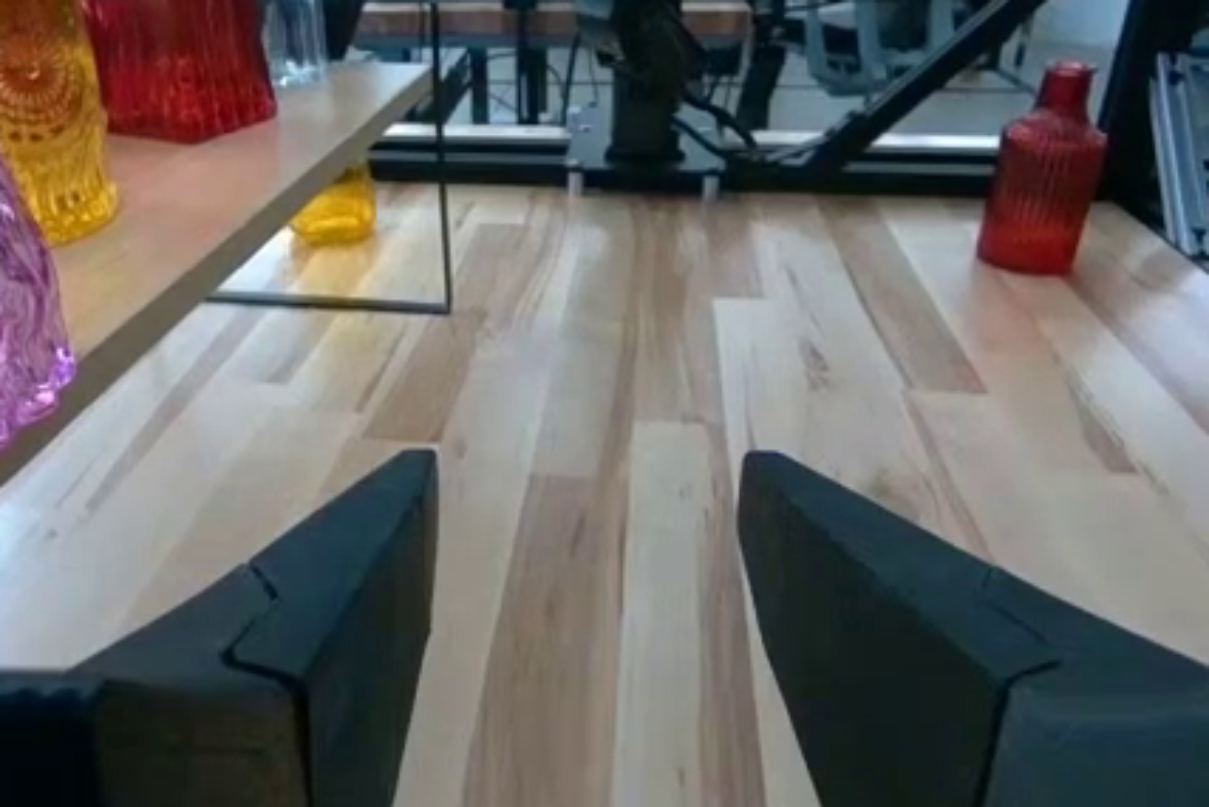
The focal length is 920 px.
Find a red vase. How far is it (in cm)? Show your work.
Location: (1051, 154)
Edges: (1025, 273), (1072, 63)
Span in the image = √((1072 − 1025)² + (273 − 63)²) = 215 px
Physical span ≈ 13.0 cm
Distance = focal length × physical span ÷ span in the image = 920 × 13.0 ÷ 215 = 55.6 cm
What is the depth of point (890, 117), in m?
0.709
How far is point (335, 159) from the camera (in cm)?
35.1
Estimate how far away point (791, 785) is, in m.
0.265
